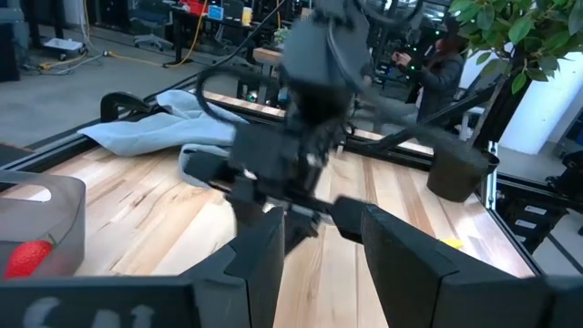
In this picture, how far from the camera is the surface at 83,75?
approx. 3.3 metres

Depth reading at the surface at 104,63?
approx. 3.9 metres

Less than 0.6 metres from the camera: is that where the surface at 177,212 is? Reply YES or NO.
YES

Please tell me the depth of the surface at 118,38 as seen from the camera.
approx. 5.1 metres

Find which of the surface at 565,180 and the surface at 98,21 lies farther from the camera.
the surface at 98,21

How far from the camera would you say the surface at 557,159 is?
approx. 4.2 metres

